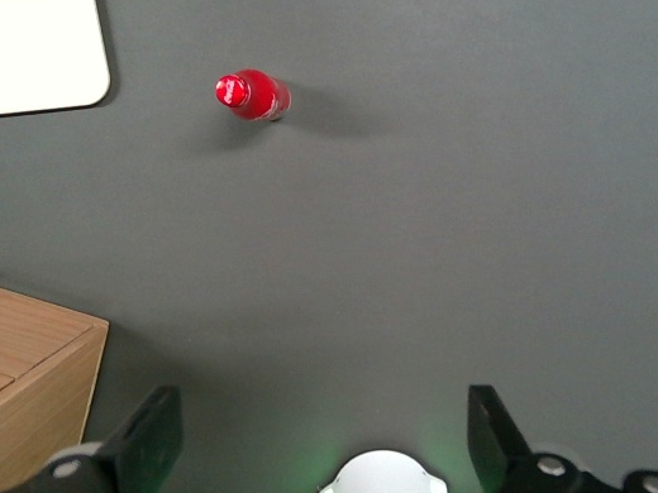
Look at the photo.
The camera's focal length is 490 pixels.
Need depth of the surface at (146, 381) from the camera.
703 mm

Need depth of the cabinet at (15, 364) from the camera.
564 mm

Need depth of the surface at (481, 358) from the camera.
662 mm

Need depth of the surface at (96, 99) from the camera.
637 mm

